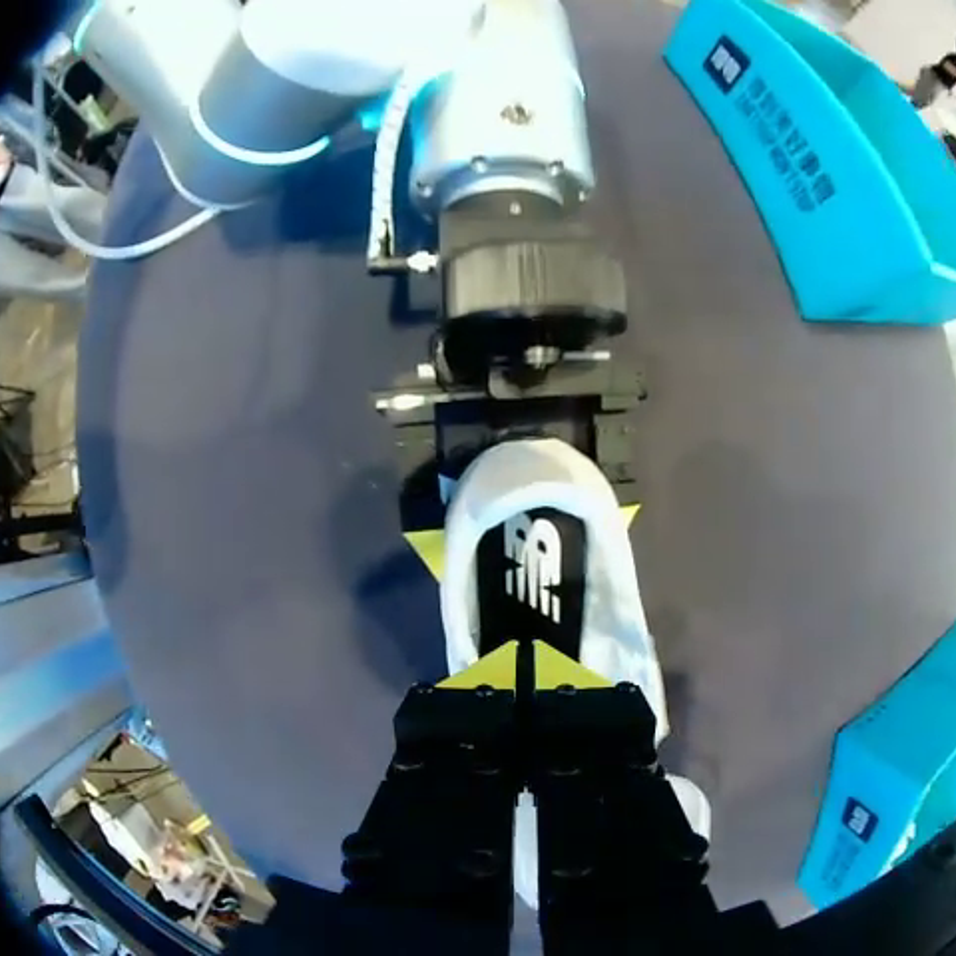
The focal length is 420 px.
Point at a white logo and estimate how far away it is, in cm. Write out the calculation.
Location: (532, 542)
Edges: (532, 522), (532, 608)
Span in pixels = 608 - 522 = 86 px
Physical span: about 4.6 cm
Distance = focal length * physical span / span in pixels = 420 * 4.6 / 86 = 22.5 cm
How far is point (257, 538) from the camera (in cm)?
23.1
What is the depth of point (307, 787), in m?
0.235
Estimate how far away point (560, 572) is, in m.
0.213
